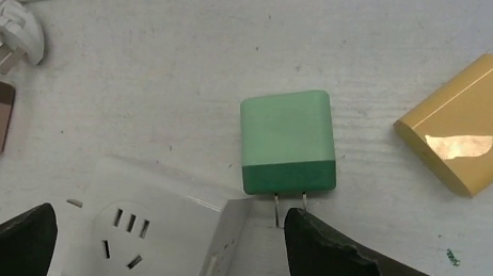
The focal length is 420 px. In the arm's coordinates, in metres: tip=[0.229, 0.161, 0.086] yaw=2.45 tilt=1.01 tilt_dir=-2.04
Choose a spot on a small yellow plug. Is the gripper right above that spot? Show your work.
Small yellow plug: at (467, 130)
Going straight down, the gripper lands at: (181, 217)
Gap right in the image ≈ 0.106 m
Gap up in the image ≈ 0.033 m
Image right, in the arm's axes = (cos(yaw), sin(yaw)) = (cos(2.45), sin(2.45)) = (-0.770, 0.638)
Image up, in the arm's axes = (-sin(yaw), cos(yaw)) = (-0.638, -0.770)
Move = gap right * image right + gap up * image up = 0.106 * (-0.770, 0.638) + 0.033 * (-0.638, -0.770) = (-0.103, 0.042) m
New position = tip + move = (0.229, 0.161) + (-0.103, 0.042) = (0.126, 0.203) m
Length of the move = sqrt((-0.103)^2 + 0.042^2) = 0.111 m
Lined up (within 0.02 m)? 0.111 >= 0.02, so no
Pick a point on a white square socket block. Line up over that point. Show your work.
White square socket block: at (152, 255)
Going straight down, the gripper lands at: (181, 217)
Gap right in the image ≈ -0.012 m
Gap up in the image ≈ -0.015 m
Image right, in the arm's axes = (cos(yaw), sin(yaw)) = (cos(2.45), sin(2.45)) = (-0.770, 0.638)
Image up, in the arm's axes = (-sin(yaw), cos(yaw)) = (-0.638, -0.770)
Move = gap right * image right + gap up * image up = -0.012 * (-0.770, 0.638) + (-0.015) * (-0.638, -0.770) = (0.019, 0.004) m
New position = tip + move = (0.229, 0.161) + (0.019, 0.004) = (0.248, 0.165) m
Length of the move = sqrt(0.019^2 + 0.004^2) = 0.019 m
Lined up before the move (within 0.02 m)? 0.019 < 0.02, so yes
